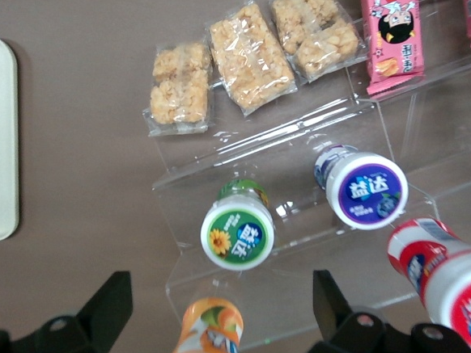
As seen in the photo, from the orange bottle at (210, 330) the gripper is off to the right.
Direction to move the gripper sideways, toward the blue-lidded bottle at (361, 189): right.
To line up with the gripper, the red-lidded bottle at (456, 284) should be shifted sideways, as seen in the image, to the left.
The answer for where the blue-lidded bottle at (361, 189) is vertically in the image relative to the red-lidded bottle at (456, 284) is up.
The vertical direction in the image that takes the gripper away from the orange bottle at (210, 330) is up.
